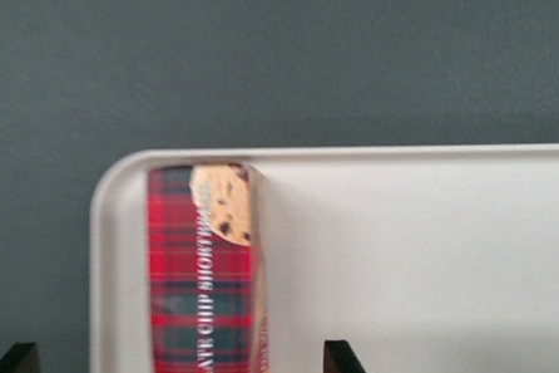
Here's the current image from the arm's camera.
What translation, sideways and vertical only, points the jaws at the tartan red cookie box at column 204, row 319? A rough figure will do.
Right: 1 cm; up: 1 cm.
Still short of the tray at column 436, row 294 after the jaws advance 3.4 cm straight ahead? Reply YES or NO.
YES.
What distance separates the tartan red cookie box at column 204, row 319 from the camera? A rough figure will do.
16 cm.
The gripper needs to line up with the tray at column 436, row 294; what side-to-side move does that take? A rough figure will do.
Right: 13 cm.
